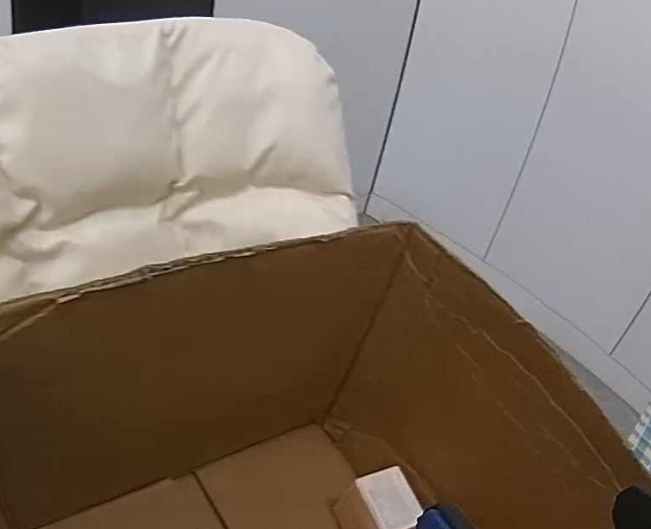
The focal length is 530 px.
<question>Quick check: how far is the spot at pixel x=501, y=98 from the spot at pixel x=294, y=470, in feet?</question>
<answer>I get 4.0 feet.</answer>
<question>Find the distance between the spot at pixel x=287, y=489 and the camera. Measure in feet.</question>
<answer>I'd say 1.3 feet.</answer>
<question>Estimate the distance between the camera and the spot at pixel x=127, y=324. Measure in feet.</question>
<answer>The camera is 0.8 feet from the spot at pixel x=127, y=324.</answer>
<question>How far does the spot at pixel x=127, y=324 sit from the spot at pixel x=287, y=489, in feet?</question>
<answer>0.7 feet or so.</answer>
